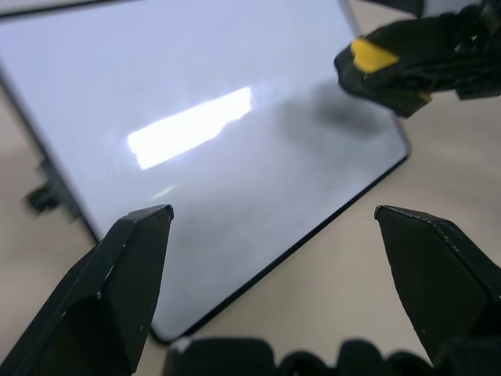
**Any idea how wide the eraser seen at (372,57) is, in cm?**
2.5 centimeters

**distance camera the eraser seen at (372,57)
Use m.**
0.199 meters

